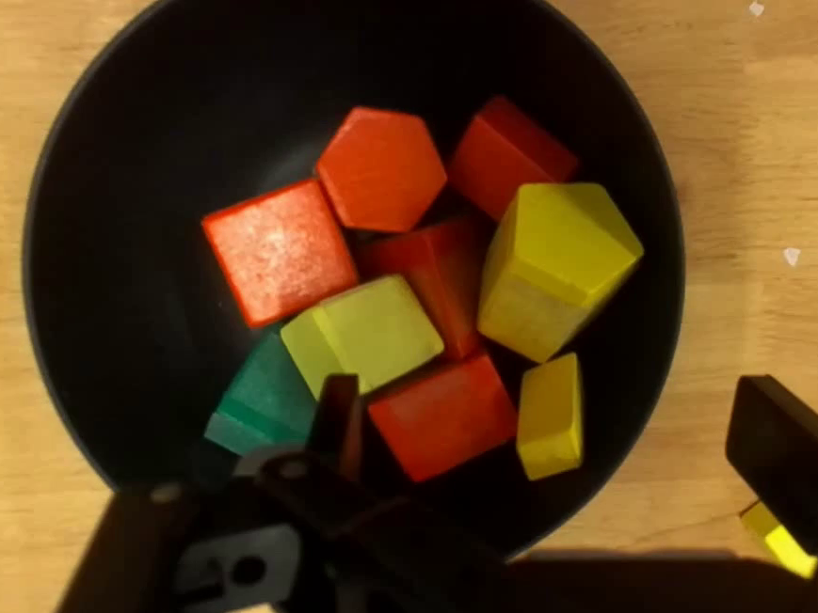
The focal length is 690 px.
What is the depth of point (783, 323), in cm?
26.0
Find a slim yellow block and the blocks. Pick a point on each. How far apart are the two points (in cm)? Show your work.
Slim yellow block: at (550, 416), depth ~ 20.0 cm
Blocks: at (365, 334), depth ~ 19.8 cm
Difference across the image ~ 5.8 cm
Depth difference = 20.0 - 19.8 = 0.2 cm
Total distance = sqrt(difference across the image**2 + depth difference**2) = sqrt(5.8**2 + 0.2**2) = 5.8 cm
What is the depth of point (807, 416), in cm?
13.5
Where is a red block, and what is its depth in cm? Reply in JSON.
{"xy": [442, 413], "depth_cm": 21.3}
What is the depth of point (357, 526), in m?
0.09
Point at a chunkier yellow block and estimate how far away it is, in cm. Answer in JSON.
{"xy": [561, 258], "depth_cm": 18.5}
